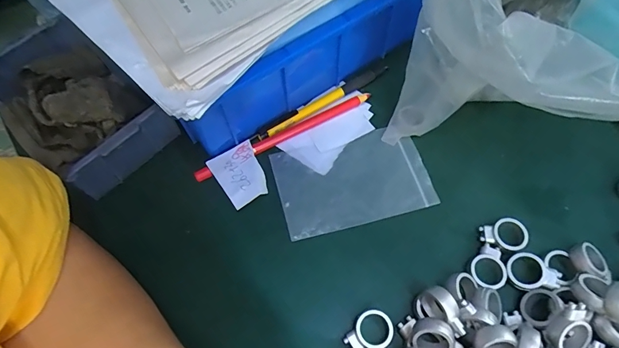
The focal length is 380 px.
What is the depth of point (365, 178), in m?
0.312
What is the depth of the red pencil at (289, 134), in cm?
33.0
